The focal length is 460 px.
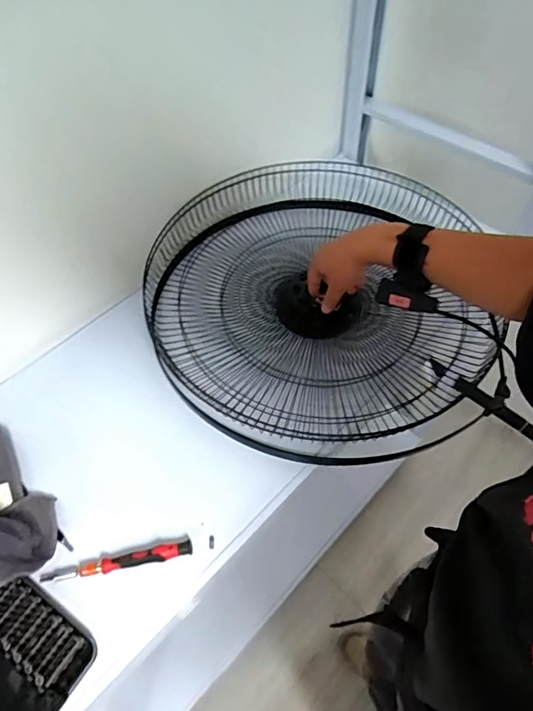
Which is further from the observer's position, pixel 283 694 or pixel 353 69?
pixel 283 694

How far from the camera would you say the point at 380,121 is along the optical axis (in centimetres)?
81.4

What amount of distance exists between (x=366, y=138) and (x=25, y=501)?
0.82m

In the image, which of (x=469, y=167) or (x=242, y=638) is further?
(x=242, y=638)

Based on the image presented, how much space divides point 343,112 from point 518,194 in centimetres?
34.2

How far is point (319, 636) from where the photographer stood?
1.29 meters

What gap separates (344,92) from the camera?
816 millimetres

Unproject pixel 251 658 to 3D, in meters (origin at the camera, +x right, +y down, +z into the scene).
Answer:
(-0.040, 0.798, 1.225)

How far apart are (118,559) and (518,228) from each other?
2.855 ft

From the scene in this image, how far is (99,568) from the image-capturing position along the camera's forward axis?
1.641 feet

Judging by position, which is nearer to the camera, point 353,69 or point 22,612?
point 22,612

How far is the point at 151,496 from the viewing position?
0.66 meters

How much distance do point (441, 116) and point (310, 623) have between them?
1.39 metres

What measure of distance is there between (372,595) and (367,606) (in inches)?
1.47

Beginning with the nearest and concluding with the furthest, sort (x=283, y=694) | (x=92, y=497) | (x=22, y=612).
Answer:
(x=22, y=612), (x=92, y=497), (x=283, y=694)

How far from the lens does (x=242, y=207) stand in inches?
30.92

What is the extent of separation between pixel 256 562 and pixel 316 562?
0.576ft

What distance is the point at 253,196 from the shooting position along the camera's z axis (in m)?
0.78

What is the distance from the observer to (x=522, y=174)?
72.6 centimetres

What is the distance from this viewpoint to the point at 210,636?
119.4cm

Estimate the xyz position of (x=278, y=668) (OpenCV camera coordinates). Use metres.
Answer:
(0.030, 0.821, 1.220)

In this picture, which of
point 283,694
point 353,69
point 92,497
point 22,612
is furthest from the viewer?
point 283,694

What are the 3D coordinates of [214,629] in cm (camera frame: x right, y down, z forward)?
(-13.5, 70.7, 119.9)
